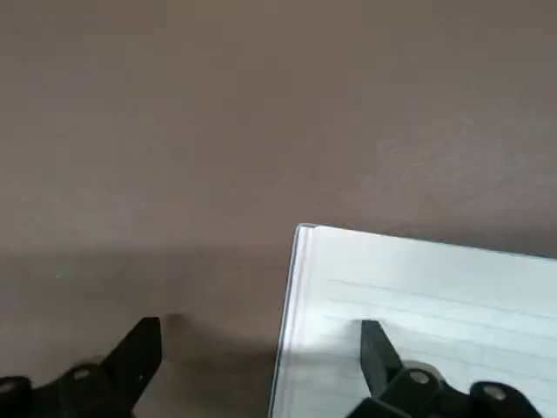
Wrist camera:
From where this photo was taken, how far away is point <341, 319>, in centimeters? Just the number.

14.5

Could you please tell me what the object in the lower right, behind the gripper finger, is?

It appears to be a notebook or pad with lined white paper.

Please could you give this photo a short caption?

Gripper above lined paper on a brown surface

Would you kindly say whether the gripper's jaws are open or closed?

The gripper's jaws are open, with a wide gap between them.

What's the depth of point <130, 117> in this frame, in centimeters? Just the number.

15.7

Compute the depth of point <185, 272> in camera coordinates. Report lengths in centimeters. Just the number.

15.3

